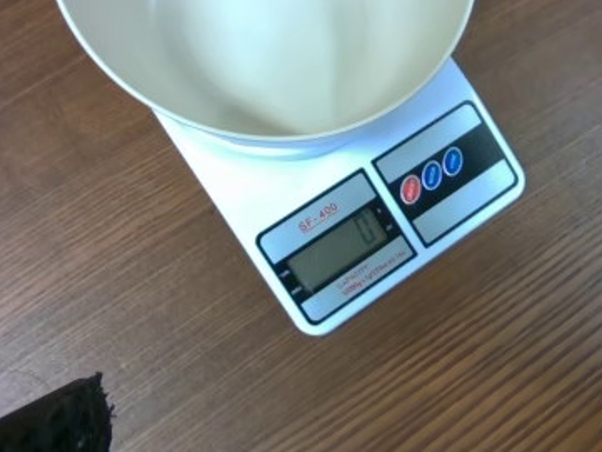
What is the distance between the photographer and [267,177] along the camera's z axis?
0.28 metres

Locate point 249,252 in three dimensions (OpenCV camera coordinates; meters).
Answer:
(-0.025, 0.013, 0.277)

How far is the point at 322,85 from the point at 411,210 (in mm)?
79

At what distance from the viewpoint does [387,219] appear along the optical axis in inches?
11.15

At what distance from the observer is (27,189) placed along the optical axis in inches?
11.83

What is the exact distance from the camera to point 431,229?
0.937ft

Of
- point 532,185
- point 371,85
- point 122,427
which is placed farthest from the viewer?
point 532,185

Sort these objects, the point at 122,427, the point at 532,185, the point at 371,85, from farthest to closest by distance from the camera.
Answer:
the point at 532,185 → the point at 122,427 → the point at 371,85

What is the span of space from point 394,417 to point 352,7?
0.22m

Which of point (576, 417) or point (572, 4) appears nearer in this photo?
point (576, 417)

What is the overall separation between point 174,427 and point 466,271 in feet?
0.58

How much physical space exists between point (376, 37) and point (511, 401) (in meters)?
0.21

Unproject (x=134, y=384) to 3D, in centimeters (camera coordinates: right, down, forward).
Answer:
(-8.4, 8.1, 29.0)

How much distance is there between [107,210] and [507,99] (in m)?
0.24

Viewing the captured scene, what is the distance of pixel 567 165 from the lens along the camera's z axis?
1.016 feet

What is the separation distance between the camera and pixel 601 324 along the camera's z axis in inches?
11.76

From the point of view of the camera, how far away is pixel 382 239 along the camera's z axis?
28.3 centimetres

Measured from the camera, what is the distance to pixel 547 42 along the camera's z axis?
1.046 feet

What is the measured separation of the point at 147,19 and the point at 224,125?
58 mm

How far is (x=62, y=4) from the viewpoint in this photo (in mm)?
202

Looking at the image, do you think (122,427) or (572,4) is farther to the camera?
(572,4)

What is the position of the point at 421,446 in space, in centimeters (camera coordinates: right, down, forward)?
(6.6, 12.0, 28.9)

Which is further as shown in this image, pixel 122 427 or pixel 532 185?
pixel 532 185
